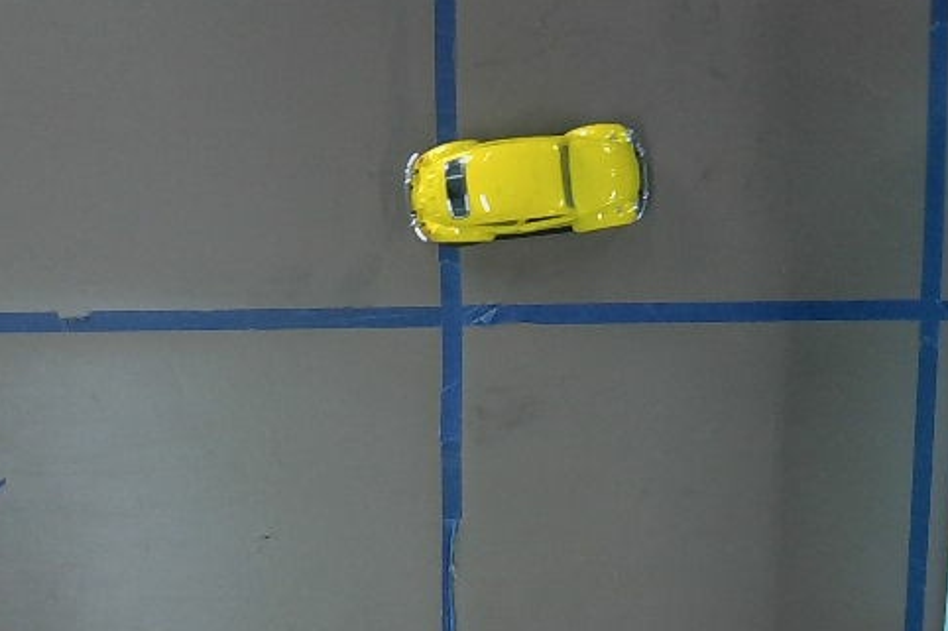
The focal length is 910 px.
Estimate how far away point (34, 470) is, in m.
0.452
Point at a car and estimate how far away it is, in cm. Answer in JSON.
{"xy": [579, 181], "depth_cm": 41.0}
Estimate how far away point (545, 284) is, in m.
0.449
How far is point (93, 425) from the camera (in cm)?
45.1
